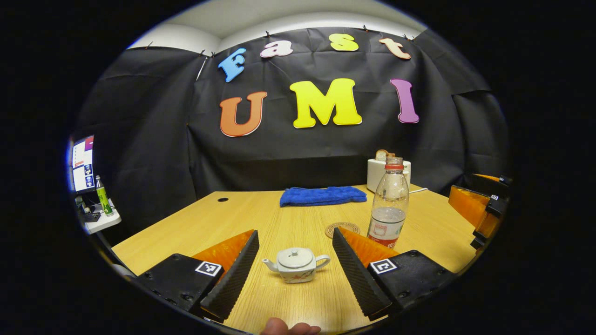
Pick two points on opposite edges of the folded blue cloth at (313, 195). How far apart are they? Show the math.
Real size ~ 33.3 cm
Endpoints: (281, 197), (366, 194)
Size in the image = sqrt((366 - 281)**2 + (197 - 194)**2) = 85 px
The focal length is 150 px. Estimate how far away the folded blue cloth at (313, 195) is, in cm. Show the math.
Depth = focal length * real size / size in the image = 150 * 33.3 / 85 = 58.8 cm
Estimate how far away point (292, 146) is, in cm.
70.8
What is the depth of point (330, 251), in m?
0.259
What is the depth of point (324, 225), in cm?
37.7
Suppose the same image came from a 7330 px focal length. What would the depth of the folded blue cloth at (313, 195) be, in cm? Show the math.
Depth = focal length * real size / size in the image = 7330 * 33.3 / 85 = 2871.6 cm
